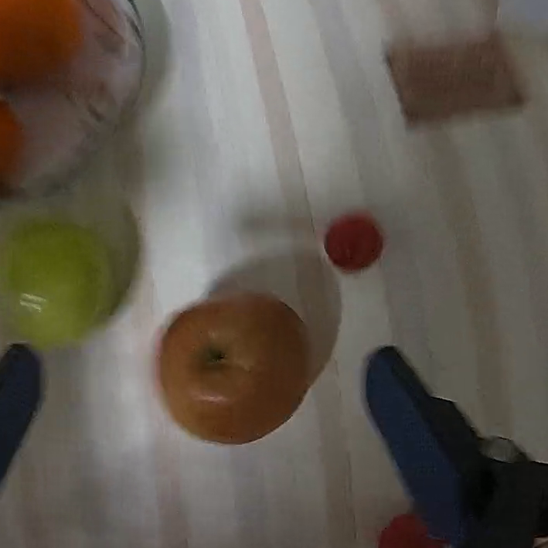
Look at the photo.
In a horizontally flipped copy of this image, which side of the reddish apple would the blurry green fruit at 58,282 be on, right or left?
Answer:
right
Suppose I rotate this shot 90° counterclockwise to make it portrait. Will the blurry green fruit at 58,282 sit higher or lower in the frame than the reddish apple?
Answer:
lower
